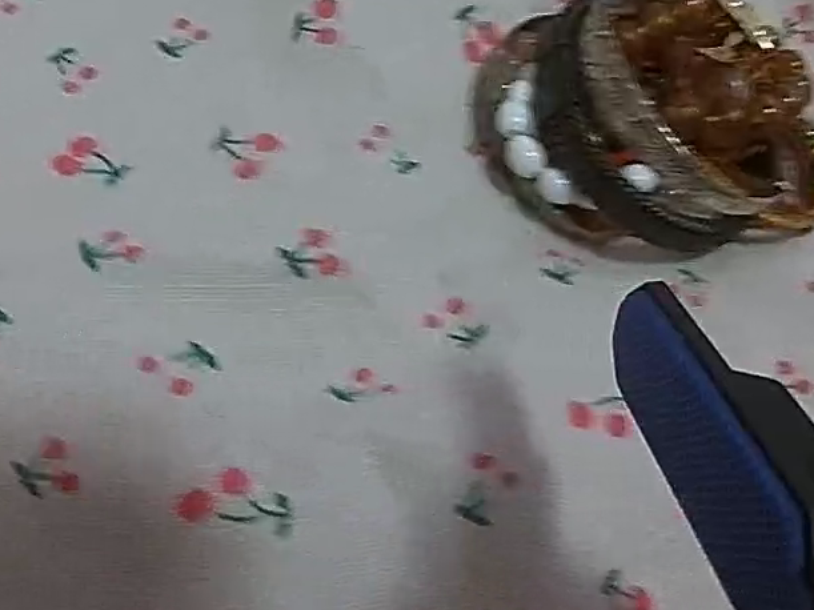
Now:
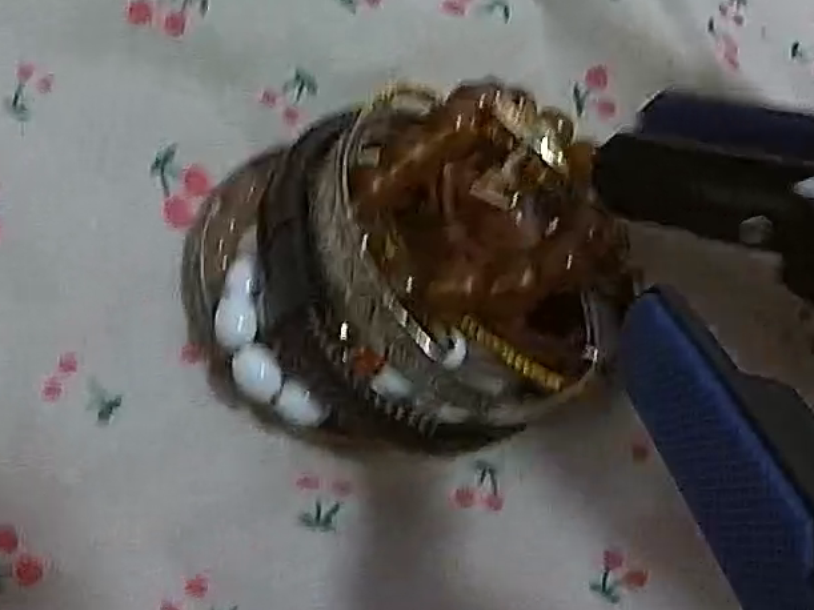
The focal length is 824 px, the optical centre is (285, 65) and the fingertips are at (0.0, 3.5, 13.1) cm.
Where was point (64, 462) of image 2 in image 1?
[370, 200]
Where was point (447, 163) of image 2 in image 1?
[680, 35]
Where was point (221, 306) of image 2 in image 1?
[502, 109]
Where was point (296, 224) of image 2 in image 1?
[569, 51]
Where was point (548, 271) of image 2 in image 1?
[755, 118]
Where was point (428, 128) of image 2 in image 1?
[668, 5]
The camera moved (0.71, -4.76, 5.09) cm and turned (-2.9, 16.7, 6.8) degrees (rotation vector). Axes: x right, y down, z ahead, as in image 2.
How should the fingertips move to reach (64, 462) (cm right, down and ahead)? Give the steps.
In image 1: (370, 200)
Lens distortion: too large to triangulate
Depth ≈ 12.7 cm
Right of the camera ≈ -3.8 cm
Down from the camera ≈ 6.9 cm
Offset = (right, down, depth) − fingertips = (-3.8, 6.9, 12.7) − (0.0, 3.5, 13.1) = (-3.8, 3.4, -0.4) cm
Between the fingers? no
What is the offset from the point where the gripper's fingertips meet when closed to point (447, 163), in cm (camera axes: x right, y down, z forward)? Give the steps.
In image 1: (680, 35)
Lens distortion: noticeable, but triangulation still works here
Without the rotation = (680, 35) rotated by (2.9, -16.7, -6.8) degrees = (408, -32)
Shift in y = -32 − 163 = -195 px
Pixels from centre = -32 − 65 = -97 px
Depth = (focal length × move down − pixels from centre × move ahead) ÷ shift = (824 × (-4.76) − (-97) × 5.09) ÷ (-195) = (-3922.24 − (-493.73)) ÷ (-195) = -3428.51 ÷ (-195) = 17.6 cm
Right of the camera = (x − centre x) × depth ÷ focal length = (447 − 285) × 17.6 ÷ 824 = 3.5 cm
Down from the camera = (y − centre y) × depth ÷ focal length = (163 − 65) × 17.6 ÷ 824 = 2.1 cm
Offset = (right, down, depth) − fingertips = (3.5, 2.1, 17.6) − (0.0, 3.5, 13.1) = (3.5, -1.4, 4.5) cm
Between the fingers? no
